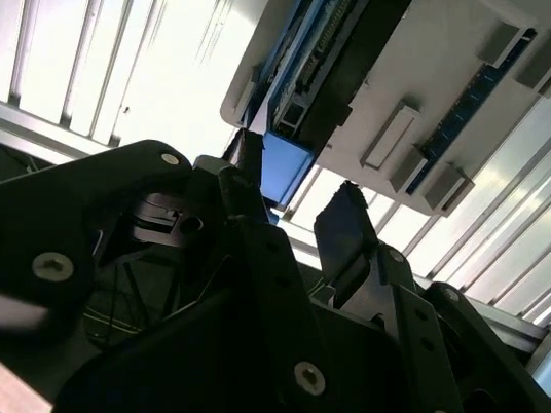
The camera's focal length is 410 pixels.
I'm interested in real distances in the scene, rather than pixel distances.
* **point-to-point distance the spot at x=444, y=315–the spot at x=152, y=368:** 0.081 m
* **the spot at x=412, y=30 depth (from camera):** 0.279 m
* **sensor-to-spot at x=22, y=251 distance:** 0.063 m
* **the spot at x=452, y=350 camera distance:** 0.104 m
